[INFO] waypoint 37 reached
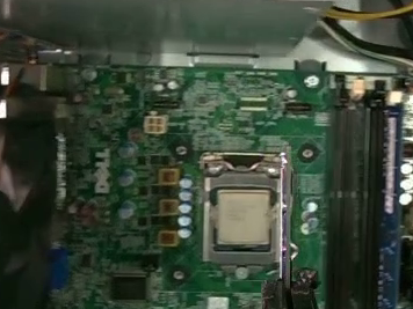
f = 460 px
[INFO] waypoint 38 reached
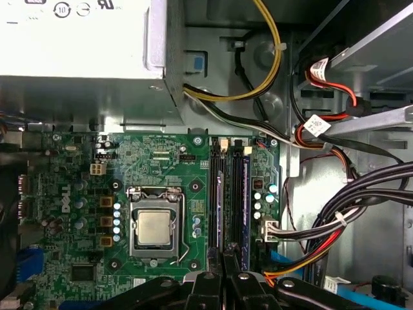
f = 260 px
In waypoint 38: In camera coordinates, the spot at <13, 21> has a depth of 9.9 centimeters.
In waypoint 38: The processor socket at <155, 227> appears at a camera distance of 23.6 centimeters.
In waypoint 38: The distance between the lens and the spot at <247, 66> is 25.6 centimeters.
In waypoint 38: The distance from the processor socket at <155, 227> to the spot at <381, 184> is 22.8 centimeters.
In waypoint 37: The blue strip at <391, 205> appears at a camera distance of 24.7 centimeters.
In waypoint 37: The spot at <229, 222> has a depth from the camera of 27.3 centimeters.
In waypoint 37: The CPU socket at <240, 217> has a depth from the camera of 27.3 centimeters.
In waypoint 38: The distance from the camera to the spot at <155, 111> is 17.6 centimeters.
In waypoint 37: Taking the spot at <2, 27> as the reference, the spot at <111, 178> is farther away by 8.2 centimeters.
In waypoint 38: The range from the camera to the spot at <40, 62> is 10.0 centimeters.
